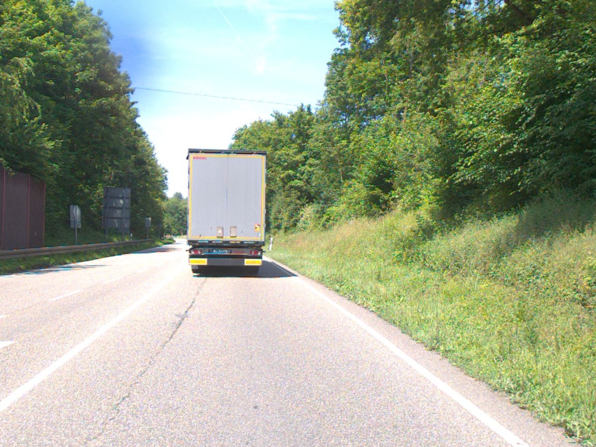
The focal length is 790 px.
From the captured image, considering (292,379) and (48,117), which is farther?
(48,117)

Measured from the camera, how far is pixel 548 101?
18967 millimetres

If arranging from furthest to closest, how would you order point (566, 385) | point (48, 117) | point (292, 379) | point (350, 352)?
1. point (48, 117)
2. point (350, 352)
3. point (292, 379)
4. point (566, 385)

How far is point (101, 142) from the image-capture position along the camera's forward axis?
56.0 metres

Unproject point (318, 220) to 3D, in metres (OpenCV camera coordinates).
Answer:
(1.55, -0.21, 60.62)

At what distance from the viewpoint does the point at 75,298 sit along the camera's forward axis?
17.4 m

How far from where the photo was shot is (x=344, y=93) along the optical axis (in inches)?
2489

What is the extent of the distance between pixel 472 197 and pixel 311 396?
64.5 ft

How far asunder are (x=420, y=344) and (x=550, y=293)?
3449 millimetres

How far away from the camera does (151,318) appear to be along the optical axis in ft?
43.7

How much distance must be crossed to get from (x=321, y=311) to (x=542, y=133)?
7579mm

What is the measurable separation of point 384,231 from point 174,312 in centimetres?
1740

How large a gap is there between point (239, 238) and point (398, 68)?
142 feet

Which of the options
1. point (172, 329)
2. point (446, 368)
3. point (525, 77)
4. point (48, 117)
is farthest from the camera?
point (48, 117)

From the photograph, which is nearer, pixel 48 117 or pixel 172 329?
pixel 172 329

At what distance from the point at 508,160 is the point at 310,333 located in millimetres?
10501

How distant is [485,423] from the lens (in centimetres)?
641

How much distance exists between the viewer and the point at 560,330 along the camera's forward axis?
427 inches

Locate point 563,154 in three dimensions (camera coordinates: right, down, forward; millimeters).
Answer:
(6191, -1521, 18674)

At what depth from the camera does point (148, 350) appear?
9.79 m

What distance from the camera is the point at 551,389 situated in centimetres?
715

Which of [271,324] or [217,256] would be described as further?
[217,256]

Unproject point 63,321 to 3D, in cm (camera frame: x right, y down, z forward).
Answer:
(-385, 154, 1283)
